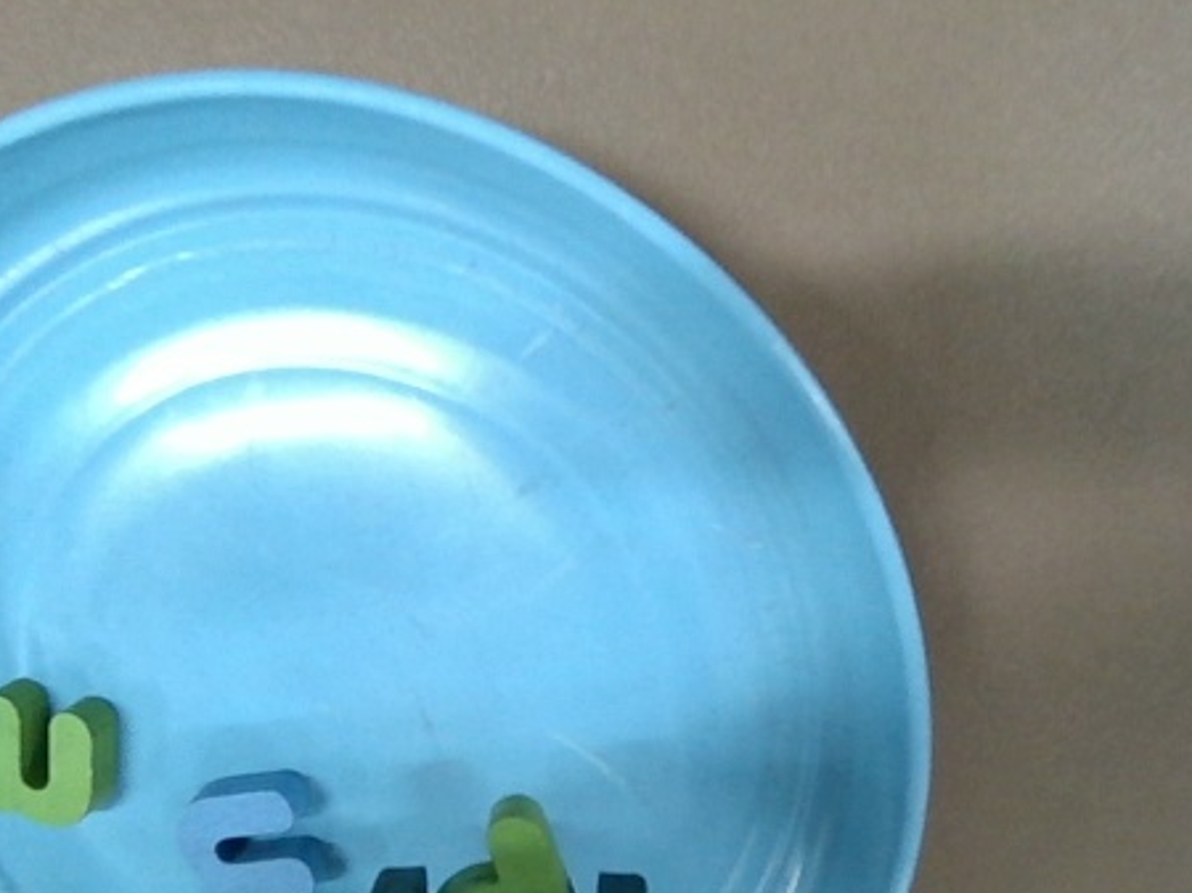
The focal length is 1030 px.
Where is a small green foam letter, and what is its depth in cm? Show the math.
Location: (49, 767)
Opposite edges: (49, 703), (49, 822)
Size in pixels = 822 − 703 = 119 px
Actual size ≈ 2.2 cm
Depth = focal length × actual size / size in pixels = 1030 × 2.2 / 119 = 19.0 cm
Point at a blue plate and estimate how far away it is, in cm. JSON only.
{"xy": [274, 412], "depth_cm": 17.0}
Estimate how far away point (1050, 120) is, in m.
0.15
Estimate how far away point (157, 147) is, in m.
0.15
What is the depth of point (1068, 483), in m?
0.16
